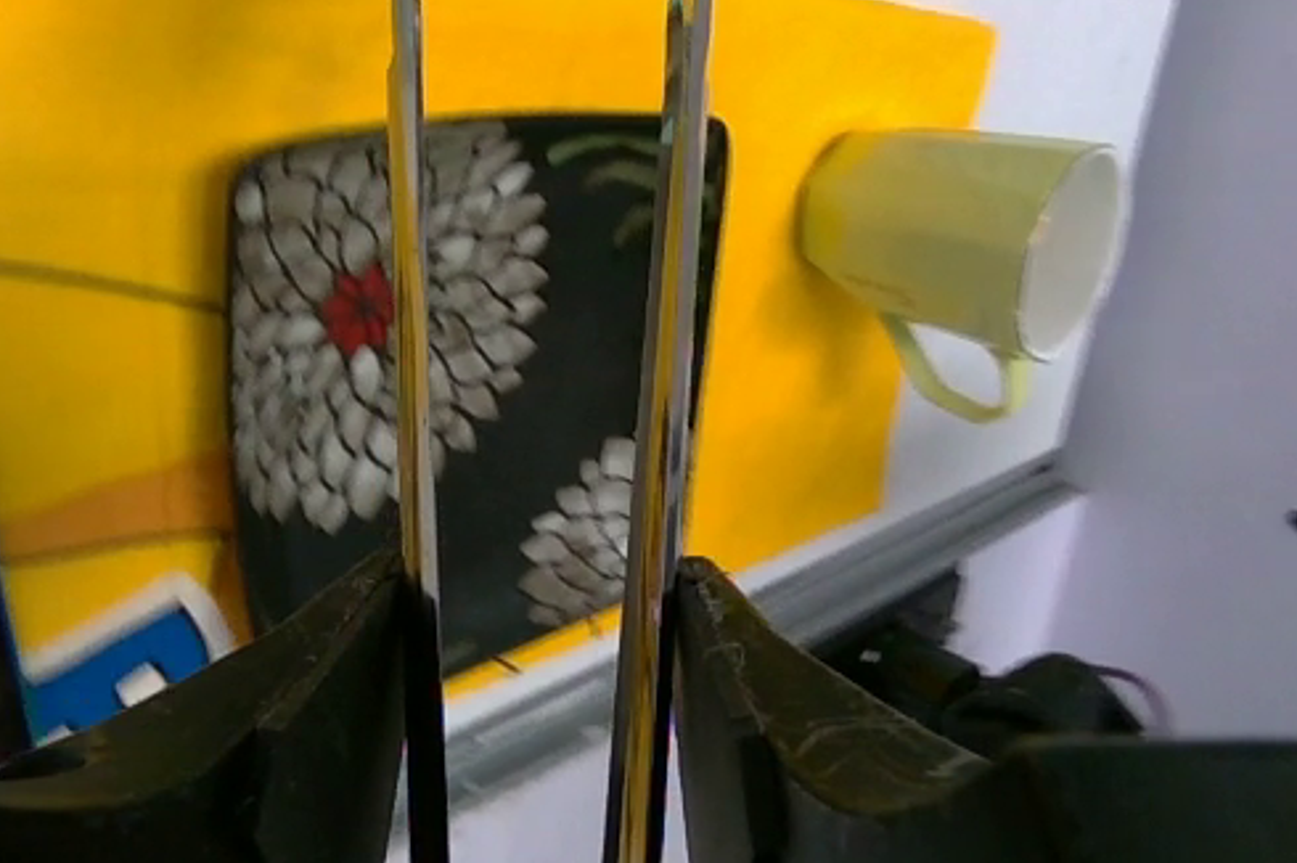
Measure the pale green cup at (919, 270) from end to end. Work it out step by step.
Actual size: about 12.0 cm
Edges: (810, 261), (1108, 288)
Apparent size = sqrt((1108 - 810)^2 + (288 - 261)^2) = 299 px
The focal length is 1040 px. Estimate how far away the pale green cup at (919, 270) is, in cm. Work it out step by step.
Depth = focal length * actual size / apparent size = 1040 * 12.0 / 299 = 41.7 cm
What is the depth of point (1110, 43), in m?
0.60
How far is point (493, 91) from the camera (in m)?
0.32
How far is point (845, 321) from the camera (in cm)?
50.2
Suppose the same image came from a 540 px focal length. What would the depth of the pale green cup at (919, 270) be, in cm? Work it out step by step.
Depth = focal length * actual size / apparent size = 540 * 12.0 / 299 = 21.7 cm
